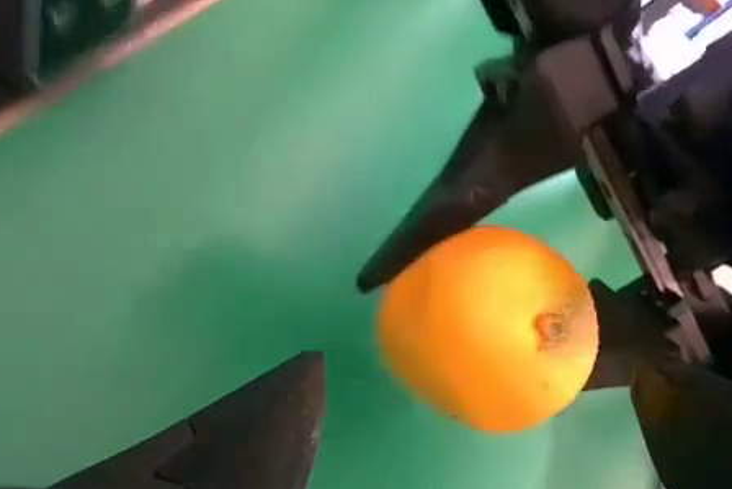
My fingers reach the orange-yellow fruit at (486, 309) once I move 0.1 centimeters to the left, 1.0 centimeters up and 1.3 centimeters forward.
